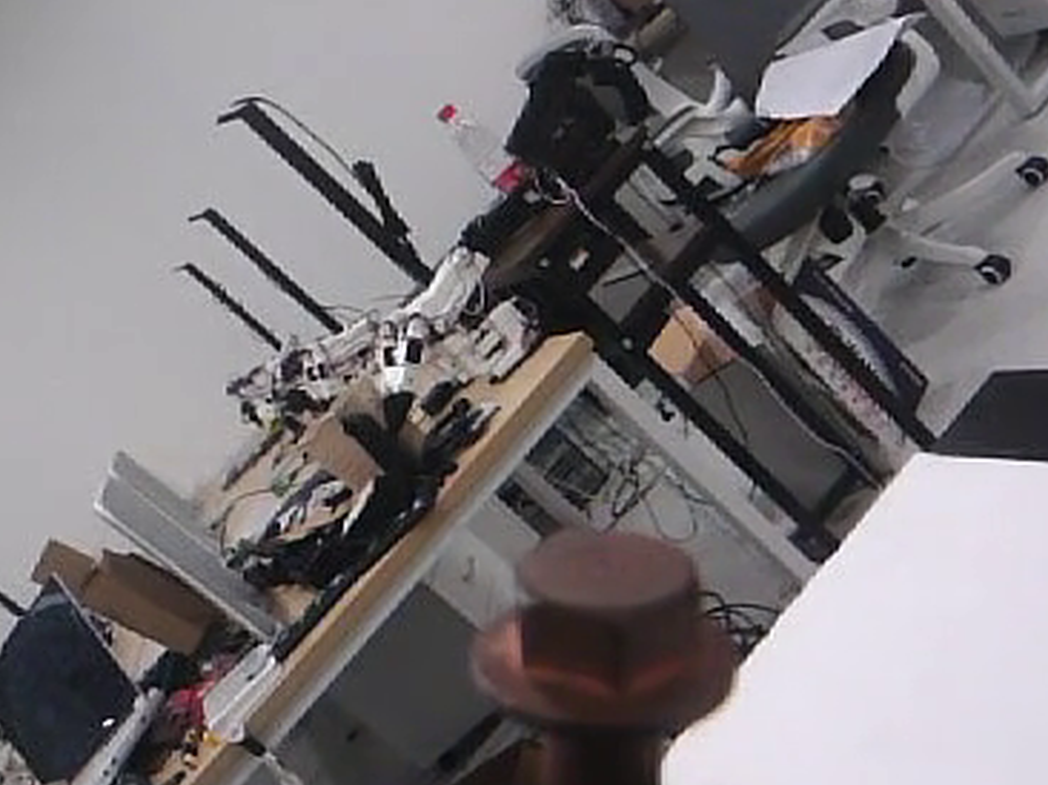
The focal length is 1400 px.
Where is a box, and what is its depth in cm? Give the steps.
Position in the image: (124, 588)
Endpoints: (44, 548), (208, 630)
Size in pixels = √((208 - 44)² + (630 - 548)²) = 183 px
Real size ≈ 28.8 cm
Depth = focal length × real size / size in pixels = 1400 × 28.8 / 183 = 220.3 cm
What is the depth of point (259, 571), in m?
2.376
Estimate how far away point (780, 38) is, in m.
3.158
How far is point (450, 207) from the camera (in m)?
5.001
